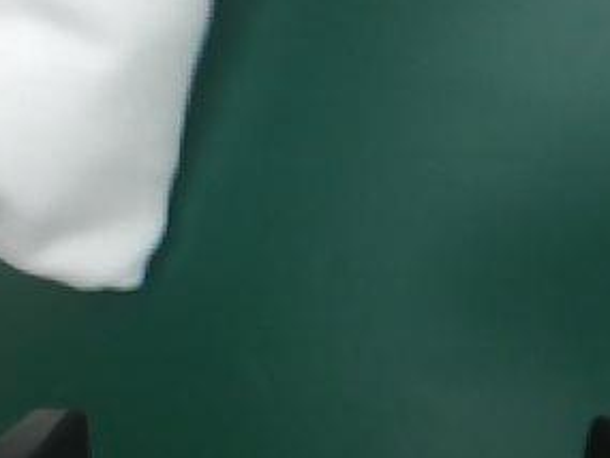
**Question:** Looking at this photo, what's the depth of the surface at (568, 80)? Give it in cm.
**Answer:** about 23.8 cm

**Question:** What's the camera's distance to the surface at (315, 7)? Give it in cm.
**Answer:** about 25.5 cm

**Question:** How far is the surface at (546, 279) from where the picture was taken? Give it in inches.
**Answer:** about 9.5 in

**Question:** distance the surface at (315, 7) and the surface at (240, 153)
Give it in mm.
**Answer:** about 40 mm

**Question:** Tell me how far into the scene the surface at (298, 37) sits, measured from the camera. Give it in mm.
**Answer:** about 257 mm

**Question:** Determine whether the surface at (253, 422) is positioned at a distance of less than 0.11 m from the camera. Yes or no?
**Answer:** no

